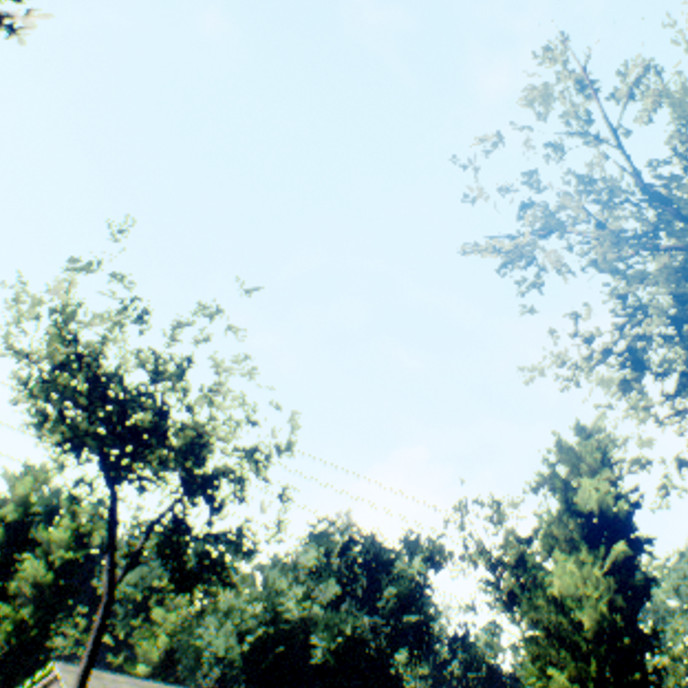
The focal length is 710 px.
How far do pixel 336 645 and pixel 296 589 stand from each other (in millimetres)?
8113

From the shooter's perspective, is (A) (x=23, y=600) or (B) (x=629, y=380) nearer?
(B) (x=629, y=380)

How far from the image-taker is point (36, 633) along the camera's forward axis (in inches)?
3265

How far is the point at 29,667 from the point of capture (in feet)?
276

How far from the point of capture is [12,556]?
8219 cm

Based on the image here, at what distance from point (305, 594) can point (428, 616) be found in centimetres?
1203

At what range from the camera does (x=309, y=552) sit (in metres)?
79.6

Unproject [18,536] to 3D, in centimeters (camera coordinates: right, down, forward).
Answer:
(-3091, 1769, 8134)

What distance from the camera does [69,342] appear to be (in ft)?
120

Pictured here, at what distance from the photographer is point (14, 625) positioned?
84.3 metres

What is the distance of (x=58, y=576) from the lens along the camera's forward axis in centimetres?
8839

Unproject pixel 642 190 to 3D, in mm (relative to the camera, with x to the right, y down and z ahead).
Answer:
(7936, -4037, 17278)

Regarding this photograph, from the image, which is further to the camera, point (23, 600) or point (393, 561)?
point (23, 600)

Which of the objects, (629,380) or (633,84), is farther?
(629,380)

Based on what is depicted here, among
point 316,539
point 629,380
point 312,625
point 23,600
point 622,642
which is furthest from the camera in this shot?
point 23,600

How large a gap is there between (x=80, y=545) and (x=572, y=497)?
73931 millimetres

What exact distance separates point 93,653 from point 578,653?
21.5 meters

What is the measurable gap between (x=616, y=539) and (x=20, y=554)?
6856cm

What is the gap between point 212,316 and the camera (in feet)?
112

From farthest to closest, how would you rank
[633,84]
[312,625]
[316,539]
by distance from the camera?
[316,539] > [312,625] > [633,84]

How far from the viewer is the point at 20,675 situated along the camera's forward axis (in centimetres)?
8121

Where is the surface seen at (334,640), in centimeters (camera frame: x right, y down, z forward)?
(6, 2408, 6631)

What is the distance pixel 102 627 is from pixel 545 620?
67.1 feet
